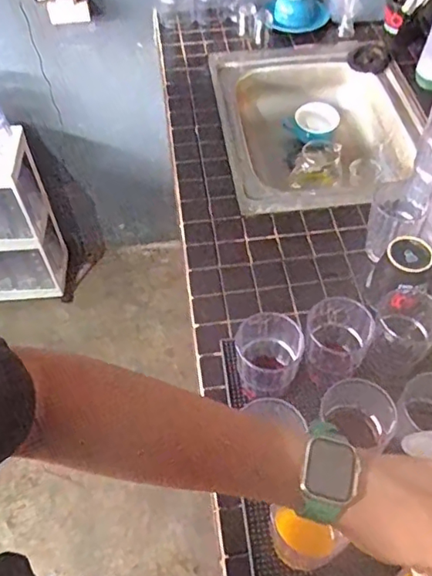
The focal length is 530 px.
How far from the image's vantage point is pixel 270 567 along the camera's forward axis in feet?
1.912

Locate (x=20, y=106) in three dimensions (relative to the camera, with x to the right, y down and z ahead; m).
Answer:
(-0.562, -0.520, 1.537)

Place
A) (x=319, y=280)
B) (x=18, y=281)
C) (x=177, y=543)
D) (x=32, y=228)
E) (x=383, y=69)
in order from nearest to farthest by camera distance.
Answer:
(x=319, y=280) → (x=383, y=69) → (x=177, y=543) → (x=32, y=228) → (x=18, y=281)

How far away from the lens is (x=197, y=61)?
1224mm

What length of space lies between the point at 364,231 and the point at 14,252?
1.229 meters

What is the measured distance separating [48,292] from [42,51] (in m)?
0.808

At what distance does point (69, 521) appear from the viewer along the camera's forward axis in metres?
1.448

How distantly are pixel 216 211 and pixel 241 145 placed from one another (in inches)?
7.89

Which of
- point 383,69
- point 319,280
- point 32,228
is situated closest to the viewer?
point 319,280

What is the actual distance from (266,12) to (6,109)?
78.4cm

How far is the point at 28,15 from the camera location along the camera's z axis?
1.304 m

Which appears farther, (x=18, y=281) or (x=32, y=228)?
(x=18, y=281)

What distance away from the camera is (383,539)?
38.8cm

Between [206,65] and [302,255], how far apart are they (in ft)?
1.974

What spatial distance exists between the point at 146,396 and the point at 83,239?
1681 millimetres

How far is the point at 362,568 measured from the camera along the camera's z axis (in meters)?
0.558

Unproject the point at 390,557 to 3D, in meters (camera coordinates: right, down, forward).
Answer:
(0.127, 0.195, 0.388)

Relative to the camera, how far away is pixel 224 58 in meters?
1.245

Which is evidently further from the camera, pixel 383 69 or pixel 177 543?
pixel 177 543

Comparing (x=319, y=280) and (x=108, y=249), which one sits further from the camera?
(x=108, y=249)

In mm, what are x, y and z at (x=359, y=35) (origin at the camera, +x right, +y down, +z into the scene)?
(354, -619, 1301)

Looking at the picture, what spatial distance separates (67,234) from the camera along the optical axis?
78.42 inches

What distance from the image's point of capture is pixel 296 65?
48.38 inches
